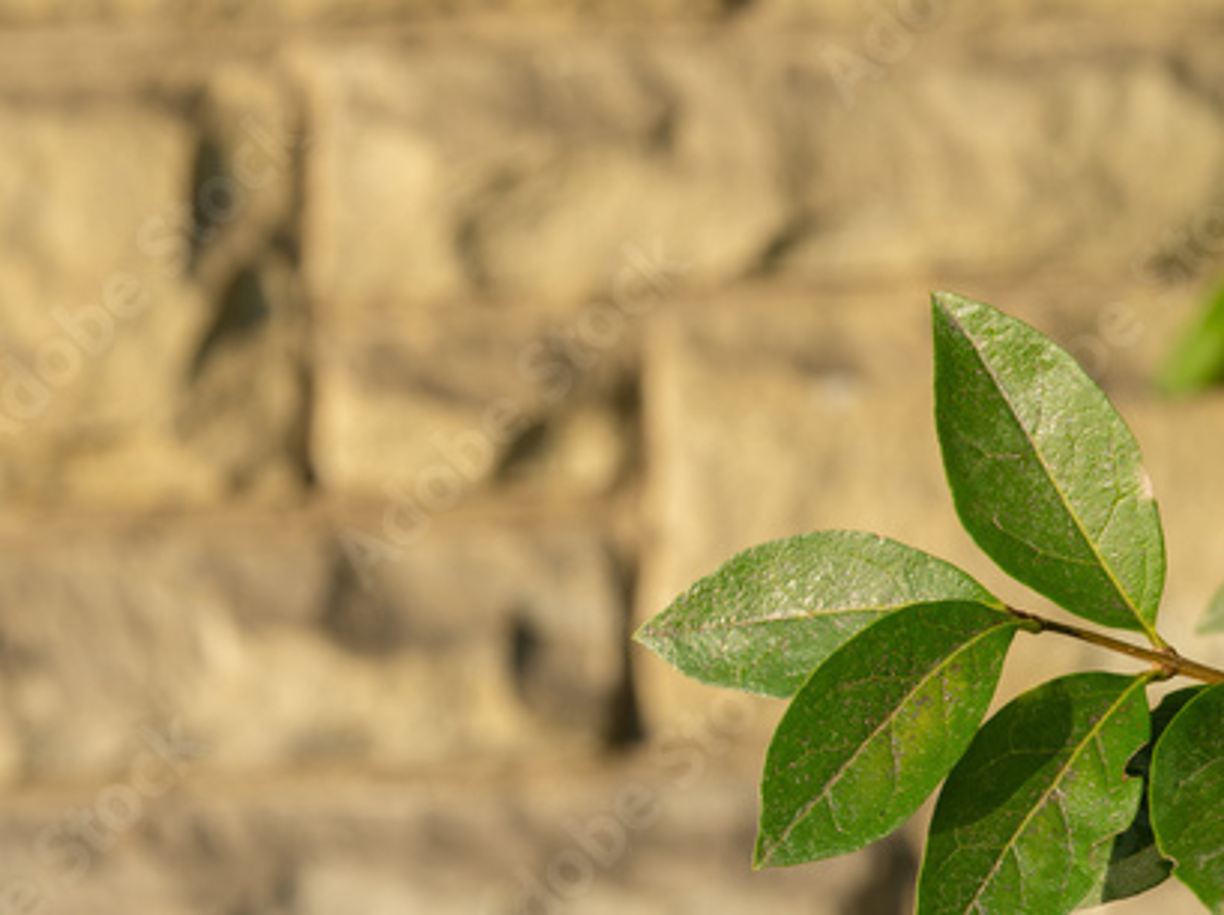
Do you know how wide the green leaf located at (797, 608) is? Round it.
Roughly 2 cm
